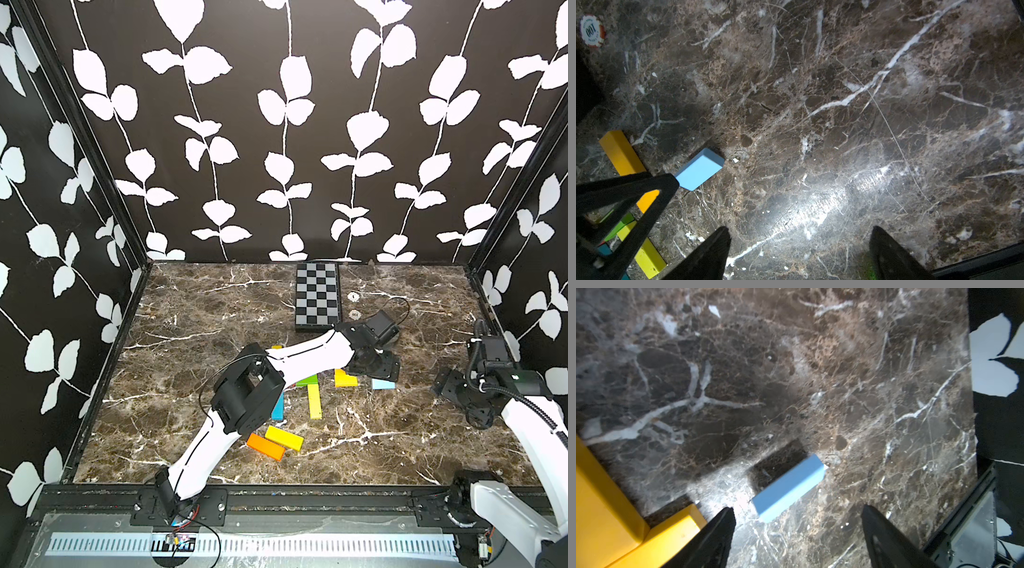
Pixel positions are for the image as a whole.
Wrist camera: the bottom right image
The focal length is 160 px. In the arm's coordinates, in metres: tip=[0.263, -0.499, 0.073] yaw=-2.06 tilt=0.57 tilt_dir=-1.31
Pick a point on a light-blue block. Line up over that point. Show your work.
Light-blue block: pixel (789, 487)
Spot straight below the gripper: (784, 496)
Error right in the image ≈ 0.004 m
Error up in the image ≈ 0.005 m
Image right, in the arm's axes = (cos(yaw), sin(yaw)) = (cos(-2.06), sin(-2.06)) = (-0.470, -0.883)
Image up, in the arm's axes = (-sin(yaw), cos(yaw)) = (0.883, -0.470)
Move = error right × image right + error up × image up = 0.004 × (-0.470, -0.883) + 0.005 × (0.883, -0.470) = (0.003, -0.006) m
Target = tip + move = (0.263, -0.499) + (0.003, -0.006) = (0.266, -0.505) m
Distance to move = √(0.003² + (-0.006)²) = 0.007 m
Lined up before moving (within 0.02 m)? 0.007 < 0.02, so yes
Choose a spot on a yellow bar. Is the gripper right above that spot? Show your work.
Yellow bar: pixel (673, 527)
Spot straight below the gripper: (784, 496)
Error right in the image ≈ -0.069 m
Error up in the image ≈ -0.011 m
Image right, in the arm's axes = (cos(yaw), sin(yaw)) = (cos(-2.06), sin(-2.06)) = (-0.470, -0.883)
Image up, in the arm's axes = (-sin(yaw), cos(yaw)) = (0.883, -0.470)
Move = error right × image right + error up × image up = -0.069 × (-0.470, -0.883) + (-0.011) × (0.883, -0.470) = (0.023, 0.066) m
Target = tip + move = (0.263, -0.499) + (0.023, 0.066) = (0.286, -0.433) m
Distance to move = √(0.023² + 0.066²) = 0.070 m
Lined up (within 0.02 m)? 0.070 ≥ 0.02, so no
